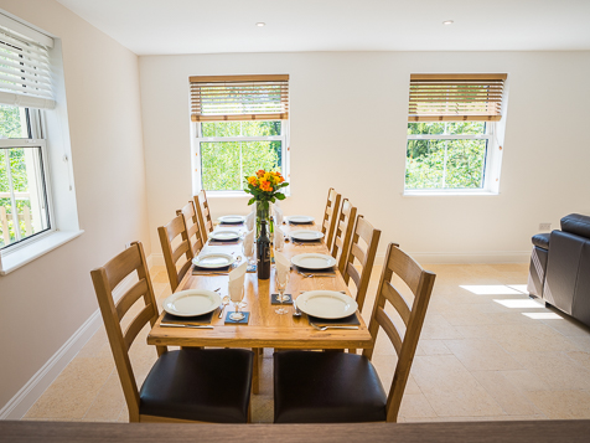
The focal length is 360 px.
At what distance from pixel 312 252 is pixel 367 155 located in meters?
2.16

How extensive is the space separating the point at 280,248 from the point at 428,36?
8.44ft

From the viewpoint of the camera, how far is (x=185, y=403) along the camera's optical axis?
1311 millimetres

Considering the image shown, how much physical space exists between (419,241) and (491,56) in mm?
2086

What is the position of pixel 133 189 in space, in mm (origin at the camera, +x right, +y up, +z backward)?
(-1637, 326, -3482)

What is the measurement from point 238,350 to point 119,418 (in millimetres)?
791

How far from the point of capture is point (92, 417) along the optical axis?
1816 millimetres

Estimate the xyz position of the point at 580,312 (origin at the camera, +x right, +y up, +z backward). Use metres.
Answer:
(2.07, -0.66, -2.92)

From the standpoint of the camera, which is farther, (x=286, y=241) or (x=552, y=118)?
(x=552, y=118)

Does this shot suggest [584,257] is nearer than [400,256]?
No

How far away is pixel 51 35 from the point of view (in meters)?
2.08

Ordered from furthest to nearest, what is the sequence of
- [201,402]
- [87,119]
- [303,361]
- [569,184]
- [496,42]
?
[569,184] > [496,42] > [87,119] > [303,361] > [201,402]

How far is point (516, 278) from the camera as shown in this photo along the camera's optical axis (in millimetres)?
3947

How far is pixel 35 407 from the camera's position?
1.88 meters

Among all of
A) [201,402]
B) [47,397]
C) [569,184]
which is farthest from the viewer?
[569,184]

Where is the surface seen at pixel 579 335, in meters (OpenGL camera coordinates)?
(2.02, -0.81, -2.86)

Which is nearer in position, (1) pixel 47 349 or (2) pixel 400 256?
(2) pixel 400 256

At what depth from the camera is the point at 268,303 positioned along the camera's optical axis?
1.56m

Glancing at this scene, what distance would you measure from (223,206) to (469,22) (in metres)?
2.80

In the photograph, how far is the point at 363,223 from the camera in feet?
6.64

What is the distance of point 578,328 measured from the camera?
2.97 meters

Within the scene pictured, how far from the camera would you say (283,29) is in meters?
2.92

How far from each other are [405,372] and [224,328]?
2.15 ft
